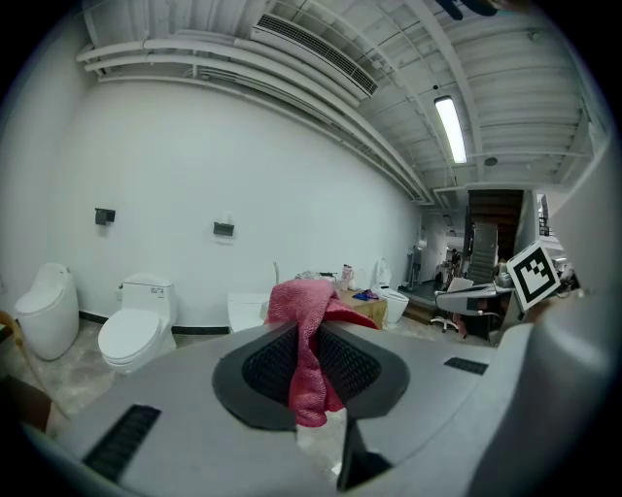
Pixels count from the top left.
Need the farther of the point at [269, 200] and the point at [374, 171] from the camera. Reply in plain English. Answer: The farther one is the point at [374, 171].
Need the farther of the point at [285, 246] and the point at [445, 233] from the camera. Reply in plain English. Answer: The farther one is the point at [445, 233].
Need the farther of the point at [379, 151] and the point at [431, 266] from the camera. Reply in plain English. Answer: The farther one is the point at [431, 266].
